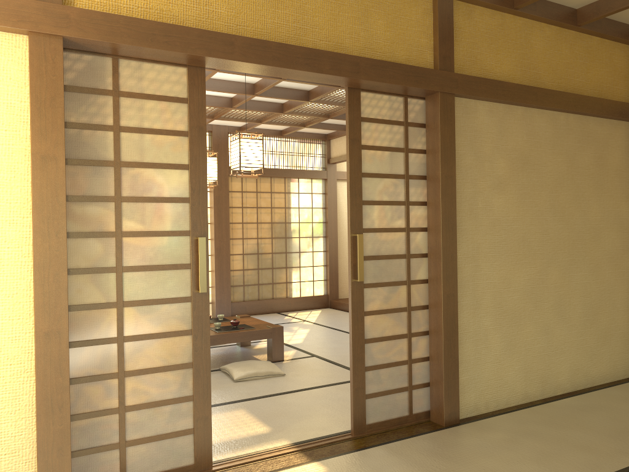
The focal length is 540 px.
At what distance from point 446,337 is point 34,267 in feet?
8.27

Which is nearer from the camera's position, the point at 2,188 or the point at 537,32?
the point at 2,188

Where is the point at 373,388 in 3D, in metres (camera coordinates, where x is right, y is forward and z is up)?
(0.39, 3.58, -1.00)

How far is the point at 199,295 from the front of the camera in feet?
9.83

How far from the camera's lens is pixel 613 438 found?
11.0 feet

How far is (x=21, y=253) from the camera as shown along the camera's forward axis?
2466 mm

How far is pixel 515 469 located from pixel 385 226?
1.61 metres

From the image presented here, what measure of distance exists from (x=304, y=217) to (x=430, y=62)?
18.9 ft

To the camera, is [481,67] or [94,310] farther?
[481,67]

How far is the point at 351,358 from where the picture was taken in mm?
3495

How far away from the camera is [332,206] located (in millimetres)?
9426

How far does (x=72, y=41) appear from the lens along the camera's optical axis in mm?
2568

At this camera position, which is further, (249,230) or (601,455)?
(249,230)

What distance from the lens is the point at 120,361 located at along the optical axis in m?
2.79

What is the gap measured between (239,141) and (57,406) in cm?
266

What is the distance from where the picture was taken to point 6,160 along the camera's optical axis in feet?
7.99

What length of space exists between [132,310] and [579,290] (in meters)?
3.48

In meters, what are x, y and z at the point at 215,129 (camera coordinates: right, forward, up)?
(-1.52, 8.39, 1.64)

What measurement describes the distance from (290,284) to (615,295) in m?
5.38

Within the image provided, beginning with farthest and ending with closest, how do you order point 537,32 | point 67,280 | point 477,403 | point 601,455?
point 537,32 > point 477,403 > point 601,455 > point 67,280

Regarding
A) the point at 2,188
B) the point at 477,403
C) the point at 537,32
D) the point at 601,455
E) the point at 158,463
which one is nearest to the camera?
the point at 2,188

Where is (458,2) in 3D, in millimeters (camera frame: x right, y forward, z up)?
(999, 3779, 1617)

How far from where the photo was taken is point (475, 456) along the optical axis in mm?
3129
